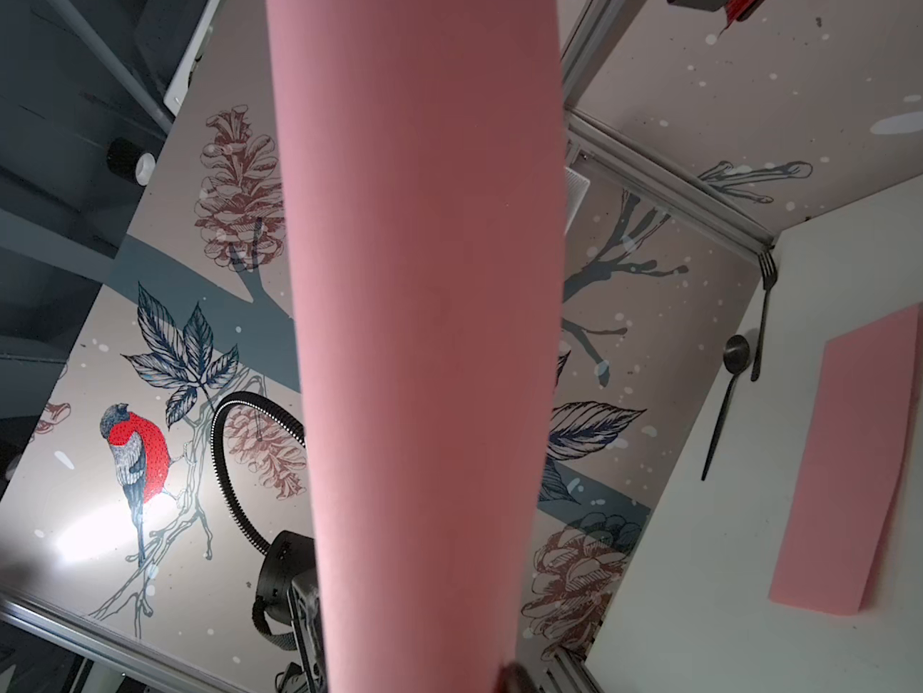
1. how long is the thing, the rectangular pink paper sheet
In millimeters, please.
302
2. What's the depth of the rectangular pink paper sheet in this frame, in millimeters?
490
